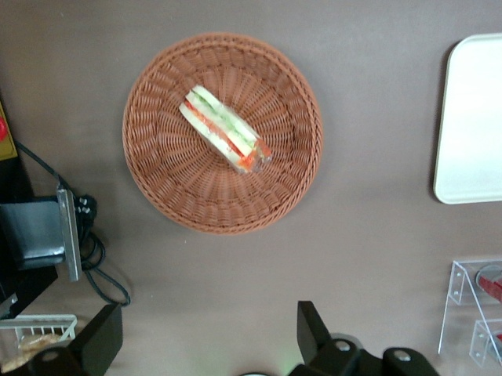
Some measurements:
Side to side, the width of the basket is about 0.29 metres.
The range from the camera to the sandwich is 0.39 metres.
Measured point to point, the basket at (158, 180) and the sandwich at (226, 139) are 0.16 metres apart.
